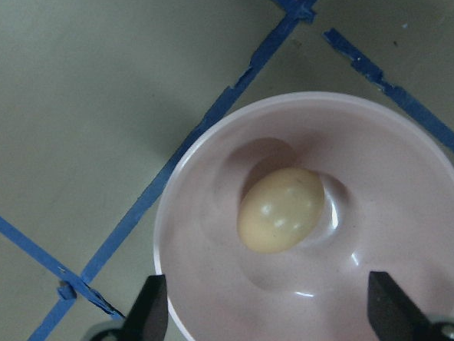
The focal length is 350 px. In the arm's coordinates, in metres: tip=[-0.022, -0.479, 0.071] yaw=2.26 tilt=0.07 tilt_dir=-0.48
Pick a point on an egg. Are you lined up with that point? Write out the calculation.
Egg: pixel (280, 210)
Going straight down, the gripper lands at: (264, 251)
Error right in the picture ≈ 0.008 m
Error up in the picture ≈ 0.024 m
Picture right, in the arm's axes = (cos(yaw), sin(yaw)) = (cos(2.26), sin(2.26)) = (-0.636, 0.772)
Picture up, in the arm's axes = (-sin(yaw), cos(yaw)) = (-0.772, -0.636)
Move = error right × picture right + error up × picture up = 0.008 × (-0.636, 0.772) + 0.024 × (-0.772, -0.636) = (-0.024, -0.009) m
Goal = tip + move = (-0.022, -0.479) + (-0.024, -0.009) = (-0.046, -0.488) m
Length of the move = √((-0.024)² + (-0.009)²) = 0.026 m
Lined up (within 0.02 m)? 0.026 ≥ 0.02, so no
